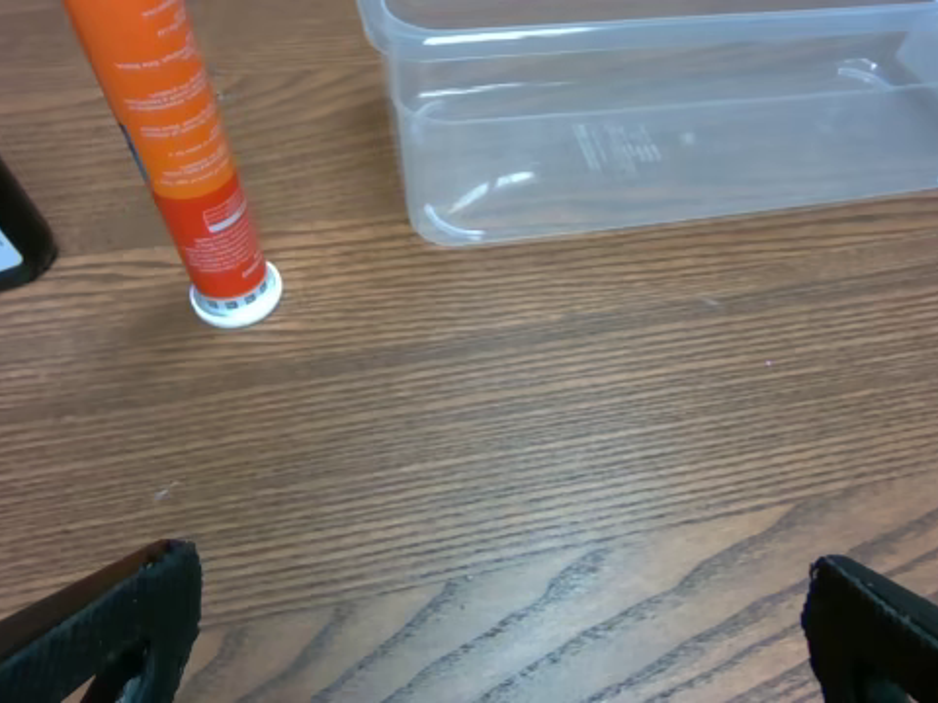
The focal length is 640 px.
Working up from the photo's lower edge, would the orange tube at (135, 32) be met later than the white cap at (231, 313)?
yes
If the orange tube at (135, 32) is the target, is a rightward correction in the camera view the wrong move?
yes
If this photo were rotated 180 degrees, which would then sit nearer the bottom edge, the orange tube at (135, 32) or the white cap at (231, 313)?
the orange tube
